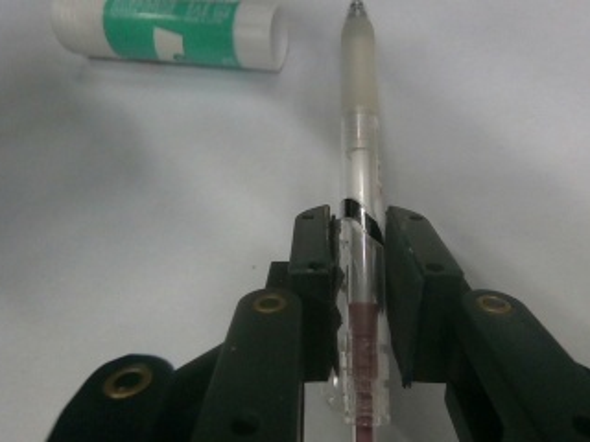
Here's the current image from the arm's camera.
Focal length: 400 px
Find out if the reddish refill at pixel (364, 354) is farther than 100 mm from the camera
no

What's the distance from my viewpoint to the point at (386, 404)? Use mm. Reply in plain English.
The range from the camera to the point at (386, 404) is 78 mm.

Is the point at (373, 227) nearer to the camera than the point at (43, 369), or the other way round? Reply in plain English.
Between the point at (373, 227) and the point at (43, 369), the nearer to the camera turns out to be the point at (373, 227).

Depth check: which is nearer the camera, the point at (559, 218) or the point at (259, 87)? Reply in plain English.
Of the two, the point at (559, 218) and the point at (259, 87), the one nearest the camera is the point at (559, 218).

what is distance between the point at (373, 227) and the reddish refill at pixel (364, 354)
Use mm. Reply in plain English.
The estimated distance from the reddish refill at pixel (364, 354) to the point at (373, 227) is 27 mm.

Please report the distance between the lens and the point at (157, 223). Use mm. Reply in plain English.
In this image, the depth of the point at (157, 223) is roughly 147 mm.

